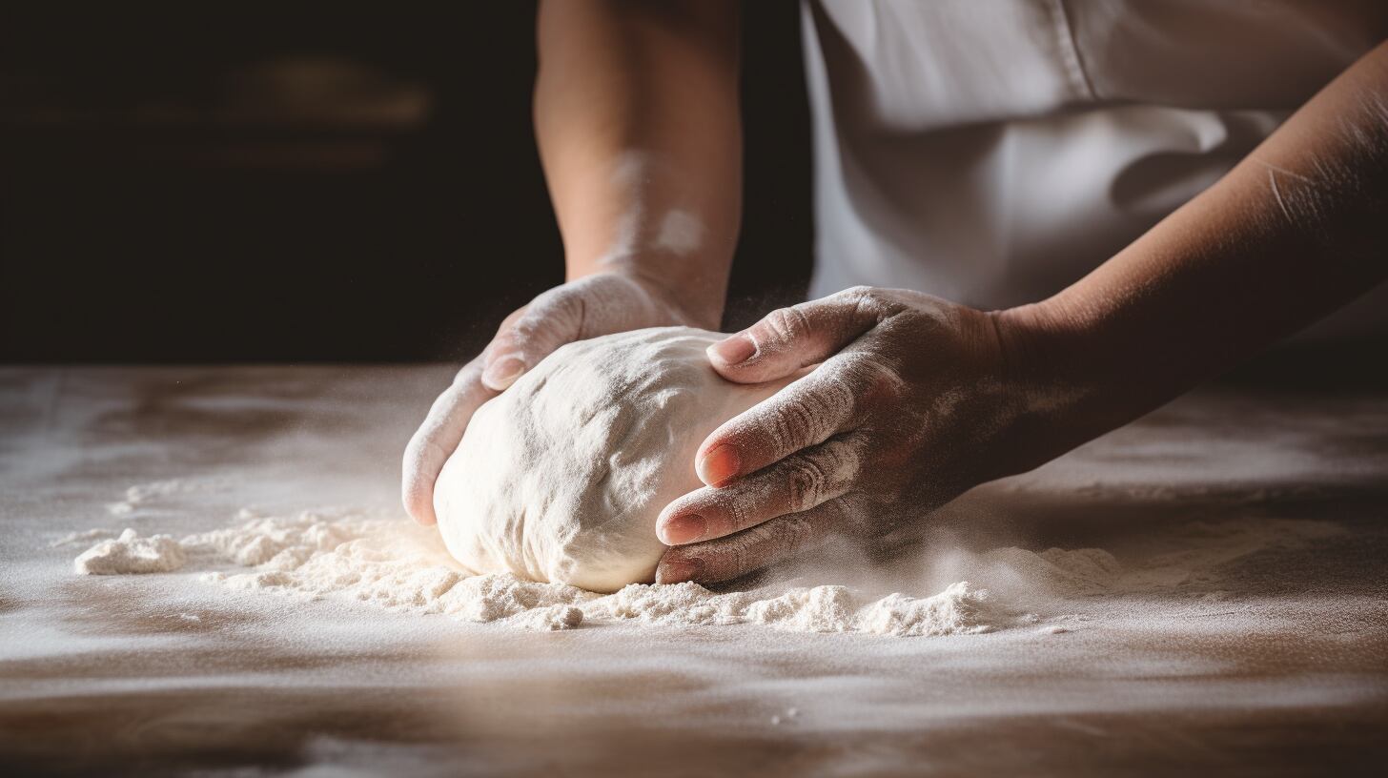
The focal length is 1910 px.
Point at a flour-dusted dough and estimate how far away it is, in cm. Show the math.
Location: (587, 458)
Edge pixels: (459, 560), (721, 335)
Apparent size = sqrt((721 - 459)^2 + (560 - 335)^2) = 345 px
Actual size ≈ 15.0 cm
Distance = focal length * actual size / apparent size = 1910 * 15.0 / 345 = 83.0 cm
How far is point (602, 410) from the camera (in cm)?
83.3
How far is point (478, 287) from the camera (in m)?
1.04
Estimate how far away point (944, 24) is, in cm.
119.9
